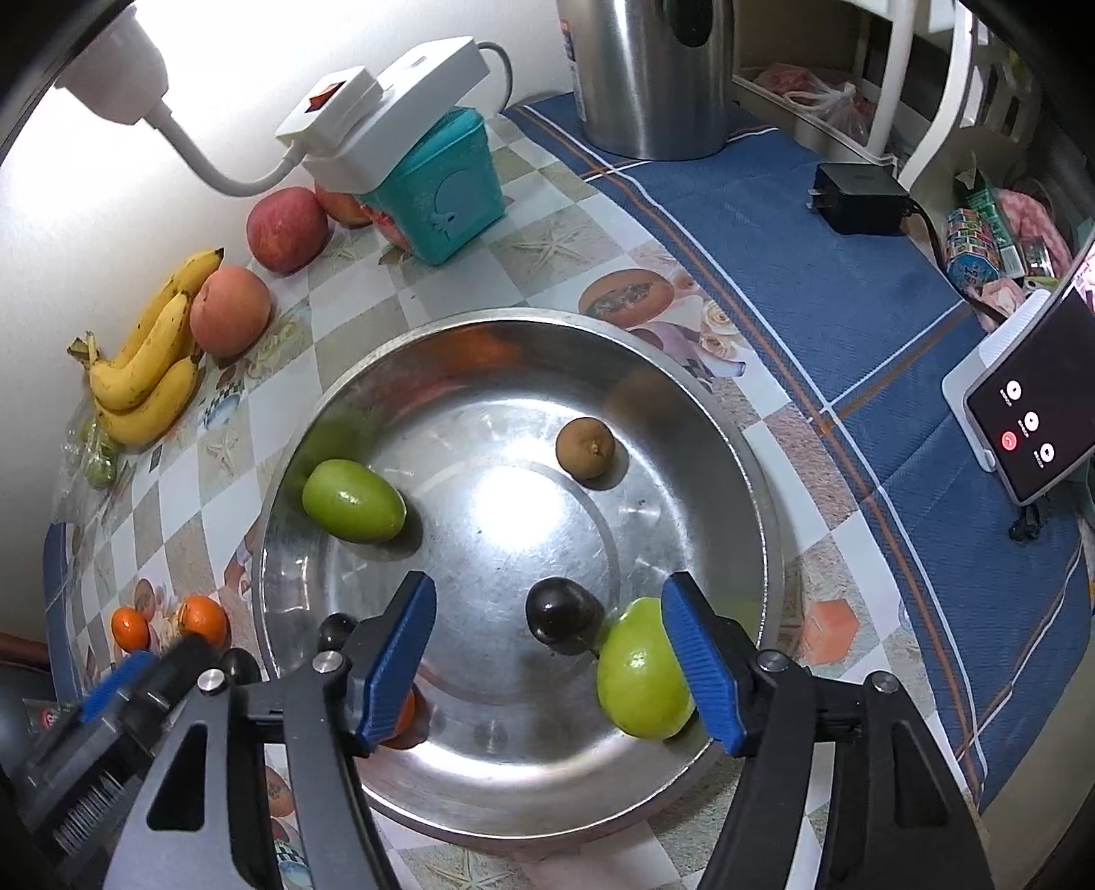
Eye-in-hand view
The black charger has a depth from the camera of one hundred seventy-three millimetres.
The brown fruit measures twenty-five millimetres across.
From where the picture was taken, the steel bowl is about one hundred sixty-five millimetres away.
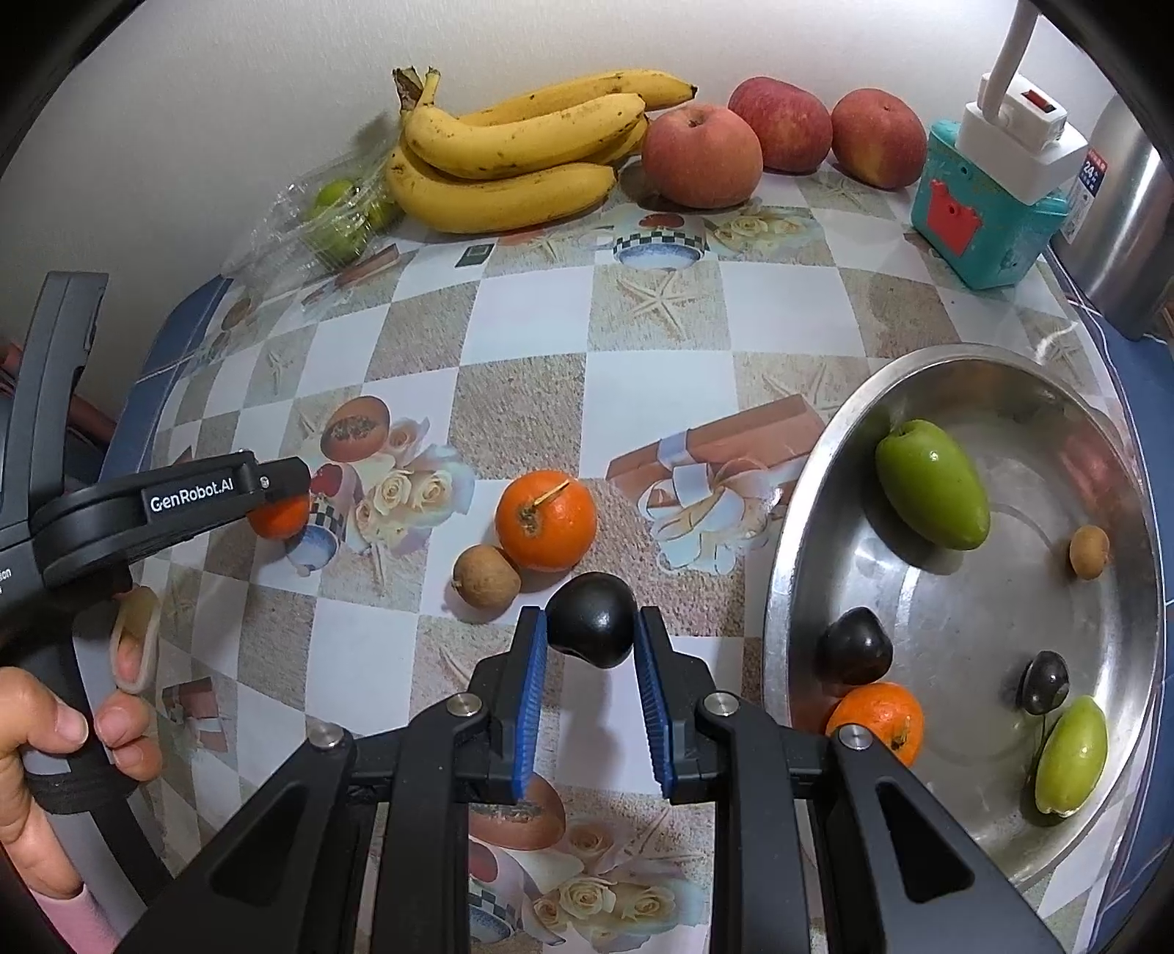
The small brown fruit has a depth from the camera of one hundred fifty-eight millimetres.
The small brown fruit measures twenty-seven millimetres across.
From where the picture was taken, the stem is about one hundred fifty-one millimetres away.
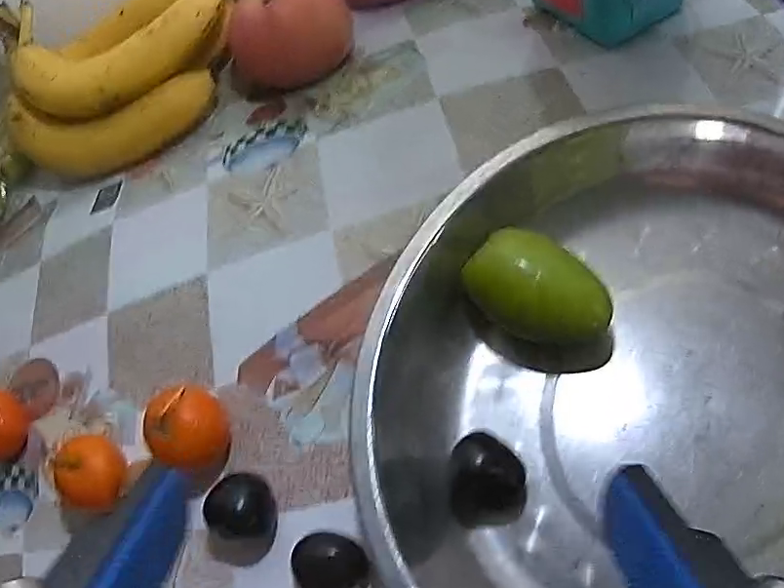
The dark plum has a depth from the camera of one hundred eighty-nine millimetres.
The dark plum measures twenty-six millimetres across.
